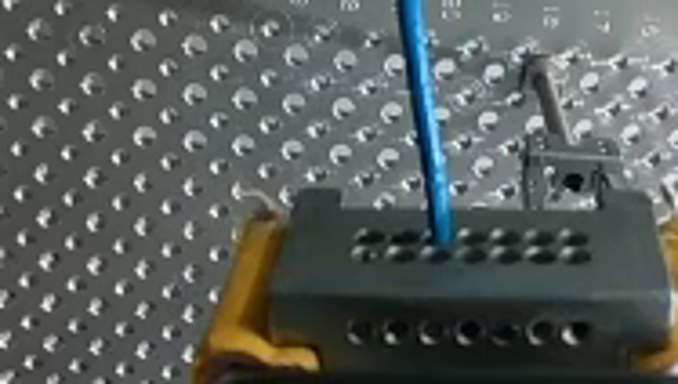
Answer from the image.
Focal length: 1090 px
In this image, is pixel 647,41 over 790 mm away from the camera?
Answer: no
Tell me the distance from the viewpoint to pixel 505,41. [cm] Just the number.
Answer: 46.0
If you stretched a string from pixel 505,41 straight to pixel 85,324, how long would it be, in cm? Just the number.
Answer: 23.9
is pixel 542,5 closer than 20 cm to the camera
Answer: no
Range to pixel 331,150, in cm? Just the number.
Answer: 48.9
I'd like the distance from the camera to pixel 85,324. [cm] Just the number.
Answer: 53.3
